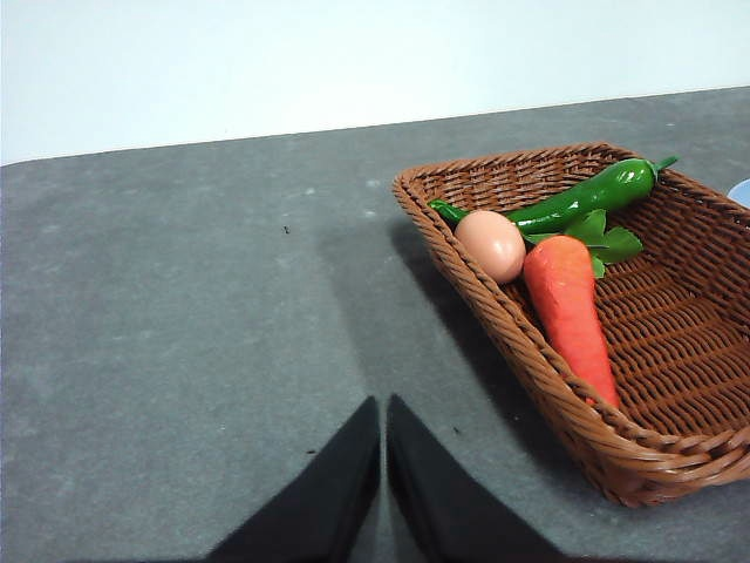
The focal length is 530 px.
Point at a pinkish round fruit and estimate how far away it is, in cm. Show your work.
Position in the image: (492, 245)
Edges: (465, 216), (521, 268)
Size in pixels = √((521 − 465)² + (268 − 216)²) = 76 px
Physical size ≈ 5.3 cm
Distance = focal length × physical size / size in pixels = 530 × 5.3 / 76 = 37.0 cm
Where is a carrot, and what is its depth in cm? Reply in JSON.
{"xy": [573, 310], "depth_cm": 28.5}
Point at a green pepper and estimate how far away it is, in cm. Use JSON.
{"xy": [585, 197], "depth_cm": 38.8}
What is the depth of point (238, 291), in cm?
39.3
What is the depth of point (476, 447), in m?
0.265
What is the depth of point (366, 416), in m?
0.111
